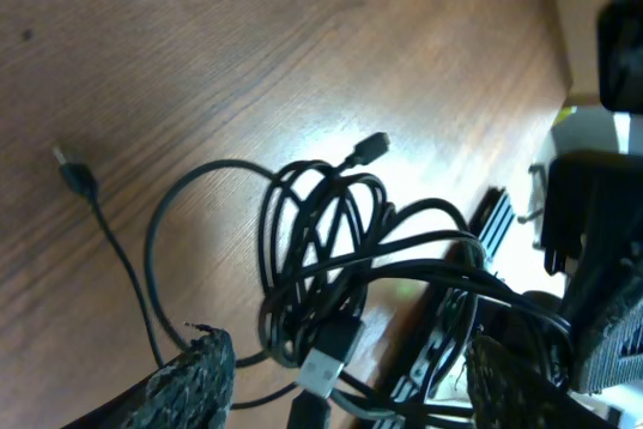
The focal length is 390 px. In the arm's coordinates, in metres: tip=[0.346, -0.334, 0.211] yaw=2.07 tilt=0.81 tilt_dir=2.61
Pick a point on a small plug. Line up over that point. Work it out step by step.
Small plug: pixel (74, 171)
Spot straight below the gripper: (136, 247)
Offset right in the picture ≈ -0.032 m
Offset up in the picture ≈ 0.049 m
Picture right, in the arm's axes = (cos(yaw), sin(yaw)) = (cos(2.07), sin(2.07)) = (-0.479, 0.878)
Picture up, in the arm's axes = (-sin(yaw), cos(yaw)) = (-0.878, -0.479)
Move = offset right * picture right + offset up * picture up = -0.032 * (-0.479, 0.878) + 0.049 * (-0.878, -0.479) = (-0.028, -0.052) m
New position = tip + move = (0.346, -0.334) + (-0.028, -0.052) = (0.318, -0.386) m
Distance to move = sqrt((-0.028)^2 + (-0.052)^2) = 0.059 m
Lined up to begin with (within 0.02 m)? 0.059 >= 0.02, so no
